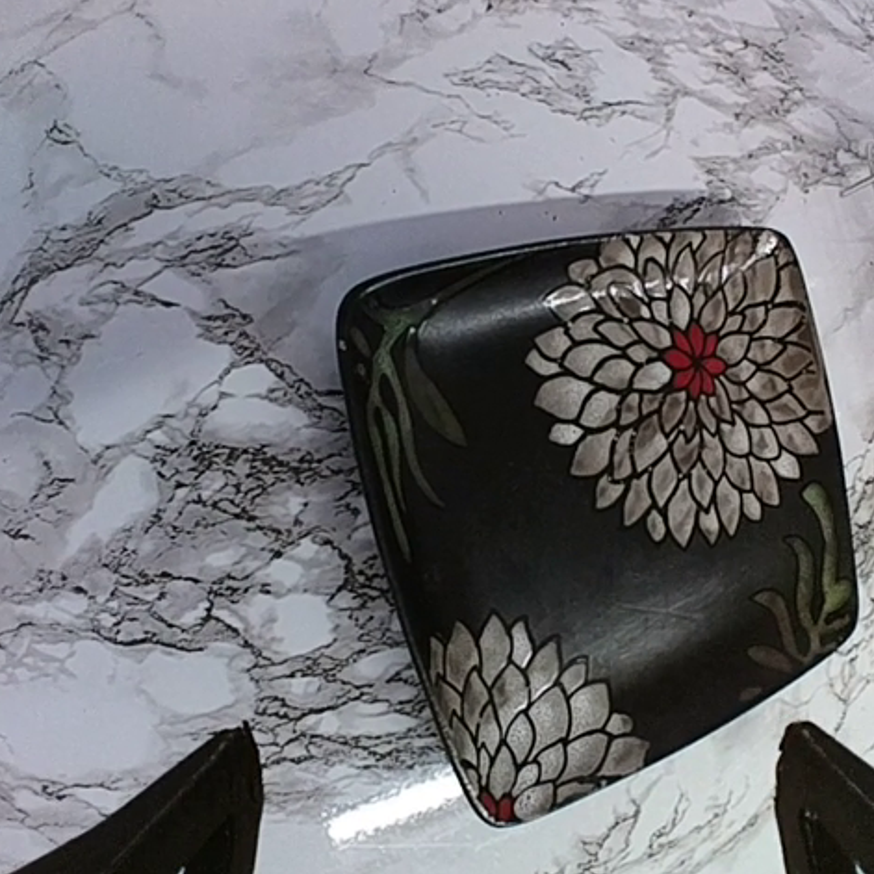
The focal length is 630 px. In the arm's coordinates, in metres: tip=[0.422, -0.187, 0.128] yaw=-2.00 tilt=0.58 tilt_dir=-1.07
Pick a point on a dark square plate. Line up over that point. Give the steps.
Dark square plate: pixel (596, 440)
Where the gripper would land: (405, 635)
Error right in the picture ≈ 0.071 m
Error up in the picture ≈ 0.058 m
Picture right, in the arm's axes = (cos(yaw), sin(yaw)) = (cos(-2.00), sin(-2.00)) = (-0.416, -0.909)
Picture up, in the arm's axes = (-sin(yaw), cos(yaw)) = (0.909, -0.416)
Move = error right · picture right + error up · picture up = 0.071 · (-0.416, -0.909) + 0.058 · (0.909, -0.416) = (0.023, -0.089) m
New position = tip + move = (0.422, -0.187) + (0.023, -0.089) = (0.445, -0.276) m
Distance to move = √(0.023² + (-0.089)²) = 0.092 m
Lined up already (within 0.02 m)? 0.092 ≥ 0.02, so no
